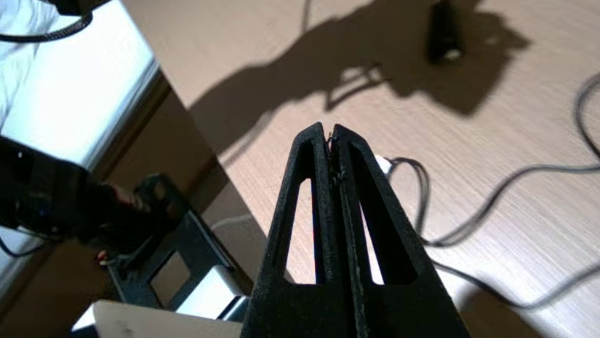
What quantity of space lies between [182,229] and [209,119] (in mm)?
157

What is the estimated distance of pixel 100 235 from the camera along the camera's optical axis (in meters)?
0.605

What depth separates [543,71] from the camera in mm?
389

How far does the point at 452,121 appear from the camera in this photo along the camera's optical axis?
427 mm

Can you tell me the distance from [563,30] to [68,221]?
1.813ft

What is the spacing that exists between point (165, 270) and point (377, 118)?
1.166ft

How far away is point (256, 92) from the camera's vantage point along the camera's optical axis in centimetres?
60.4

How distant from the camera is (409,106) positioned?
0.457m

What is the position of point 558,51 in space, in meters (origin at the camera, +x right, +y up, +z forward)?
(0.211, 0.096, 0.385)

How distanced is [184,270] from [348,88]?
31.3 centimetres

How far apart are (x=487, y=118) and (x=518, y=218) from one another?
0.090 metres

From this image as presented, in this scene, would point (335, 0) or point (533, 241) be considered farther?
point (335, 0)

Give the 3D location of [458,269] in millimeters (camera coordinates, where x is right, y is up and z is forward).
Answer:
(129, -82, 388)

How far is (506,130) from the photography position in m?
0.395

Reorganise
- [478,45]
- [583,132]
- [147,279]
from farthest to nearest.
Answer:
[147,279]
[478,45]
[583,132]

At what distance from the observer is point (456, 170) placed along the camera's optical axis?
41.3 cm

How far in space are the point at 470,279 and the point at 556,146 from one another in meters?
0.123

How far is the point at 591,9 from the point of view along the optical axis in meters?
0.378

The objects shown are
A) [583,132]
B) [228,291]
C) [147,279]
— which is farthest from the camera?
[147,279]

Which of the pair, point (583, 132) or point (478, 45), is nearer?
point (583, 132)

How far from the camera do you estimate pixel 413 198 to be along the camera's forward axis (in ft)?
1.409

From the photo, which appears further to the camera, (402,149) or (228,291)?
(228,291)

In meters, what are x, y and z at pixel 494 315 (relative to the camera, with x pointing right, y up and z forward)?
(0.147, -0.111, 0.363)
